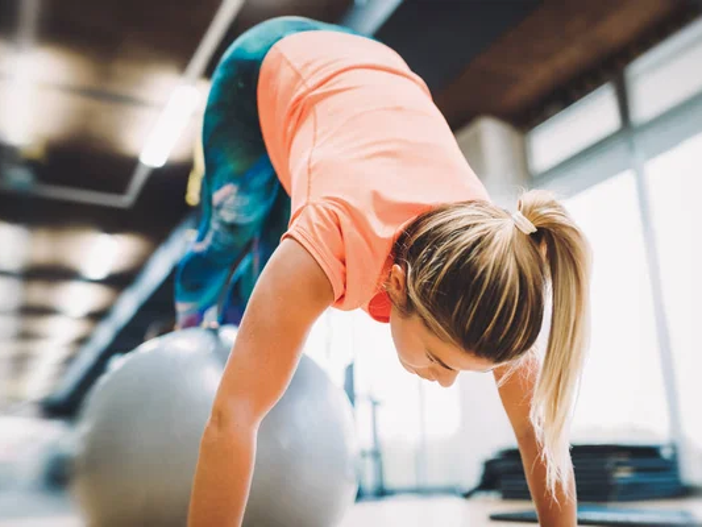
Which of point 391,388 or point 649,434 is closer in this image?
point 649,434

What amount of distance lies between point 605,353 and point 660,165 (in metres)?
0.99

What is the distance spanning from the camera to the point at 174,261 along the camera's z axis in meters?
6.63

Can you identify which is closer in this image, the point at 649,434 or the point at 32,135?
the point at 649,434

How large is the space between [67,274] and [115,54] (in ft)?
15.8

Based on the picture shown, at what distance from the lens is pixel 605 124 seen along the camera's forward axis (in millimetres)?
3518

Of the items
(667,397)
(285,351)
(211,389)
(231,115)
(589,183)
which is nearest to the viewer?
(285,351)

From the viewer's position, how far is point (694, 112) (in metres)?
3.02

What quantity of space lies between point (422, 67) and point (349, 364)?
2.22m

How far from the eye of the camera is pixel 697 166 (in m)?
2.96

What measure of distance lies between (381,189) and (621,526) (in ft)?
4.16

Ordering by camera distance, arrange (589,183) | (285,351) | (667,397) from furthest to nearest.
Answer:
(589,183), (667,397), (285,351)

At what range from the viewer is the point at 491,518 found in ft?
6.62

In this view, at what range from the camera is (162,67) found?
401cm

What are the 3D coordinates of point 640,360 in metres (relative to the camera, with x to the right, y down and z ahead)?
(1.41, 0.47, 3.03)

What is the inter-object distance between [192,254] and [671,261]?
2.40 metres

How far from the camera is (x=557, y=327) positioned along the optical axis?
37.9 inches

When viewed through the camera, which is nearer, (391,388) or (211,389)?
(211,389)

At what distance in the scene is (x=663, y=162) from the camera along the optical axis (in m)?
3.13

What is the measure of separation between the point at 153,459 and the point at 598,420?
262cm

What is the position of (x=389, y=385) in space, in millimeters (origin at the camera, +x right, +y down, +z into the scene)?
(282, 902, 4618)

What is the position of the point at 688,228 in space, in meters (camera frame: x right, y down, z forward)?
(1.58, -0.16, 2.93)

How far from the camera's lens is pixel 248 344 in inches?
32.0
